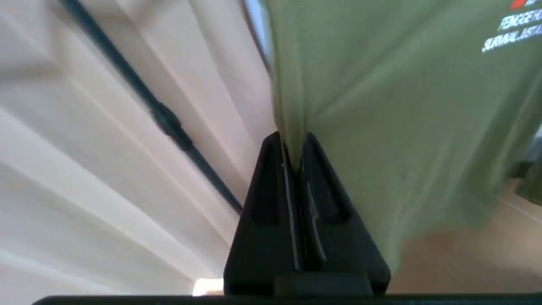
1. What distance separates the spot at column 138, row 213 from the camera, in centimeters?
Around 71.7 centimeters.
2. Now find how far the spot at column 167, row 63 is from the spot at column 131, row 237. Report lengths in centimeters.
The distance is about 51.5 centimeters.
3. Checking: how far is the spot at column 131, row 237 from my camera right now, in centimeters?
Around 81.3 centimeters.
